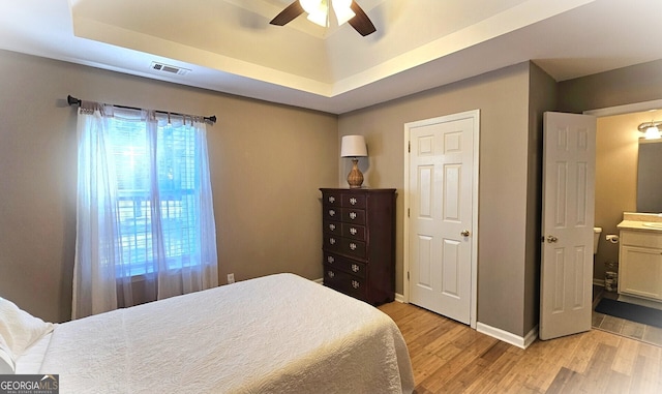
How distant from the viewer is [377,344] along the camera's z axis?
1494 mm

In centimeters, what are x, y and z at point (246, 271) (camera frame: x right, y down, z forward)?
(-97, 86, 326)

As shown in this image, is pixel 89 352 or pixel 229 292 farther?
pixel 229 292

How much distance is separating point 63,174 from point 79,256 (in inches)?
26.9

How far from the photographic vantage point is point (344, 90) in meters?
3.06

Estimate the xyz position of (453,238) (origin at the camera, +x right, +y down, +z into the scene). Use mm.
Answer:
(1223, 413, 2820)

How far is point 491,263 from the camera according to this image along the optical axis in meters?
2.54

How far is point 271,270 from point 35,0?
2886 millimetres

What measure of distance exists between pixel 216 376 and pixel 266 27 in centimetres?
254

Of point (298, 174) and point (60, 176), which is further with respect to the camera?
point (298, 174)

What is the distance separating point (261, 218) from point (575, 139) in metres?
3.20

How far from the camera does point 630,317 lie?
9.12 feet

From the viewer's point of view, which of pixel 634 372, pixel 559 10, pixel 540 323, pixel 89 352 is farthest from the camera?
pixel 540 323

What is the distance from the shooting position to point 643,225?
3.16 metres

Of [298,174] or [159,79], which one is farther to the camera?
[298,174]

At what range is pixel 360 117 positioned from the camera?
3701 millimetres

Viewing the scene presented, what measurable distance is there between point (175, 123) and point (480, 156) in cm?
288

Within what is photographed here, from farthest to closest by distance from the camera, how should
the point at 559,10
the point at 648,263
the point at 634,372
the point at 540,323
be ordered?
1. the point at 648,263
2. the point at 540,323
3. the point at 634,372
4. the point at 559,10

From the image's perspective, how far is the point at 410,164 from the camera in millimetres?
3172

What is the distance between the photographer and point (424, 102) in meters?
2.99

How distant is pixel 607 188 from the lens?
363cm

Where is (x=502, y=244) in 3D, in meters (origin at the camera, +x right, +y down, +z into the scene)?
(1.49, 0.41, 2.46)

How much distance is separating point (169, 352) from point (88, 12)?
2.28 m
